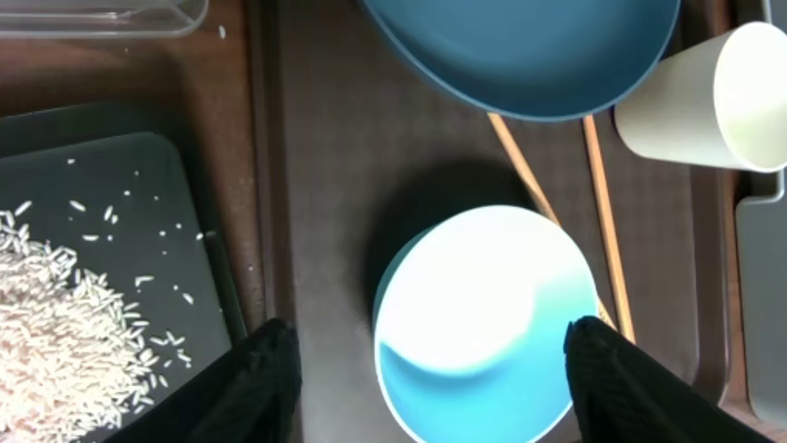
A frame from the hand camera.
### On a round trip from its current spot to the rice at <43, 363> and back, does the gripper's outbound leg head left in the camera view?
Yes

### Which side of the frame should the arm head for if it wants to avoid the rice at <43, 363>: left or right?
Right

